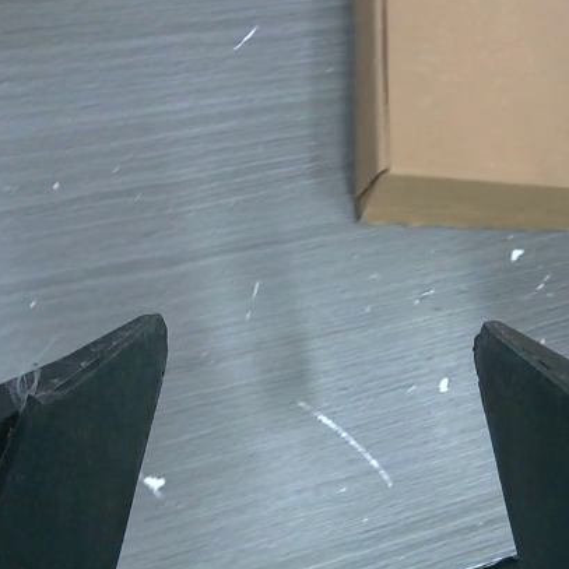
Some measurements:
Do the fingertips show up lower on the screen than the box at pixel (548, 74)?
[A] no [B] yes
[B] yes

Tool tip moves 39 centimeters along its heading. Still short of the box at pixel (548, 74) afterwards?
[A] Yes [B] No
[B] No

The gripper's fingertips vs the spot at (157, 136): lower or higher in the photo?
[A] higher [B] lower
[B] lower

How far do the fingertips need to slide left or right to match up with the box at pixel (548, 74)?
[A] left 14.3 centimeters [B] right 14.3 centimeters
[B] right 14.3 centimeters

